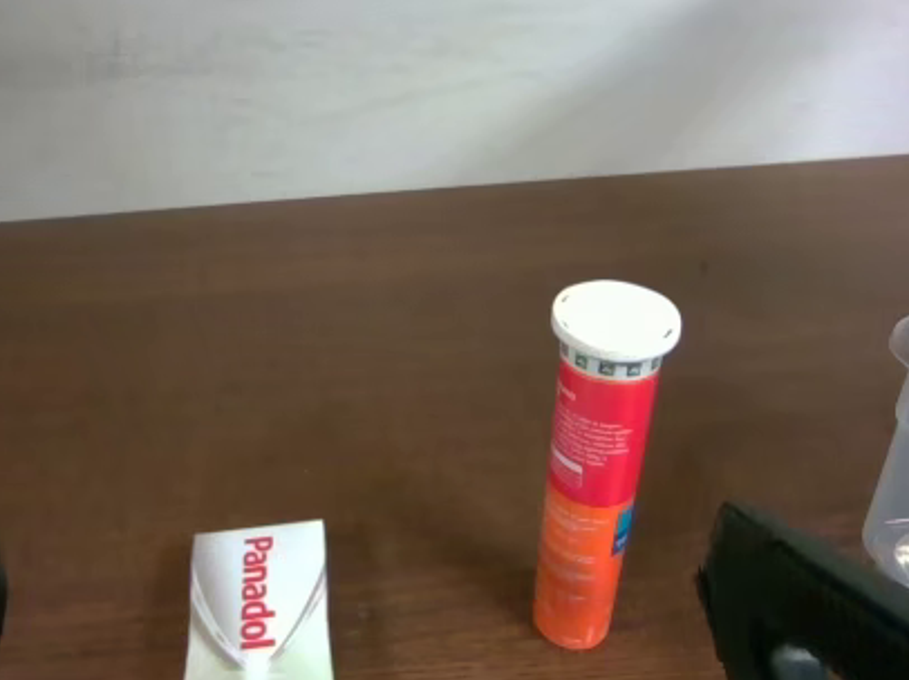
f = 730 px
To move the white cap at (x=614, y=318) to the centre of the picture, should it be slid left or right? left
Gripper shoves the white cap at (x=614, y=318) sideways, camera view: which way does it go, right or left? right
